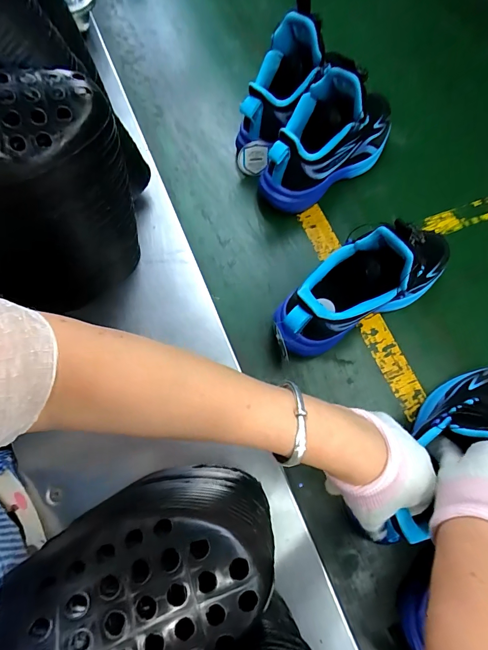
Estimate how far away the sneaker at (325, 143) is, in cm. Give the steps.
Opposite edges: (363, 73), (277, 210)
Real span parallel to the image plane ≈ 20.1 cm
Span in the image = √((363 − 277)² + (210 − 73)²) = 162 px
Focal length ≈ 370 px
Distance from the camera = focal length × real span ÷ span in the image = 370 × 20.1 ÷ 162 = 45.9 cm
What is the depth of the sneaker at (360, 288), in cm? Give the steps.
Opposite edges: (274, 335), (446, 239)
Real span parallel to the image plane ≈ 20.9 cm
Span in the image = √((446 − 274)² + (335 − 239)²) = 197 px
Distance from the camera = focal length × real span ÷ span in the image = 370 × 20.9 ÷ 197 = 39.3 cm
